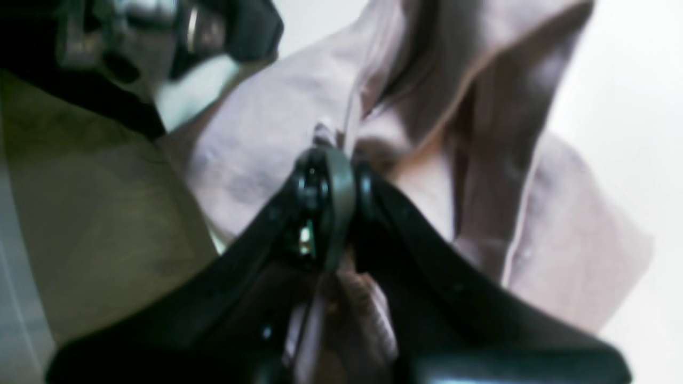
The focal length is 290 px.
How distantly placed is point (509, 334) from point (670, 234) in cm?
20.7

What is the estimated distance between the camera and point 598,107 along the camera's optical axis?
0.176 metres

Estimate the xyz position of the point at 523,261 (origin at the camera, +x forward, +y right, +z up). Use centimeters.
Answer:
(16.9, 10.5, -4.0)

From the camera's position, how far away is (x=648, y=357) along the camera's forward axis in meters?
0.165

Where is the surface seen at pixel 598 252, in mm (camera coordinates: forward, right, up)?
(166, 147, -35)

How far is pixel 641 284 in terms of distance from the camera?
0.548 ft

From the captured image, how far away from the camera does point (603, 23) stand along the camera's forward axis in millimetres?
180

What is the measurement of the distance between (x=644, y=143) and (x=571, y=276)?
0.305ft

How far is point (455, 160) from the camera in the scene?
7.06 inches

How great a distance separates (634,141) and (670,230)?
0.186 feet

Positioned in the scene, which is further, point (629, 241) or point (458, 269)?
point (629, 241)

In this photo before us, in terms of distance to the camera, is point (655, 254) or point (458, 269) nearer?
point (458, 269)

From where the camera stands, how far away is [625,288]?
0.543 feet

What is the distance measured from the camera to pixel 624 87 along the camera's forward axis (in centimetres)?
17.5

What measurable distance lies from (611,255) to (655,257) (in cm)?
3.0

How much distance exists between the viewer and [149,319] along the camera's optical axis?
5.0 cm

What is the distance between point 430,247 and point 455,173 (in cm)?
12.4

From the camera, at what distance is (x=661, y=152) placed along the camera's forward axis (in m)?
0.171

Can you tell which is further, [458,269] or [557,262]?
[557,262]

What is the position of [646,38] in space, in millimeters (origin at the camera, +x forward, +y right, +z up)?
(175, 186, 95)

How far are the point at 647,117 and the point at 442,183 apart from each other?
0.129 meters
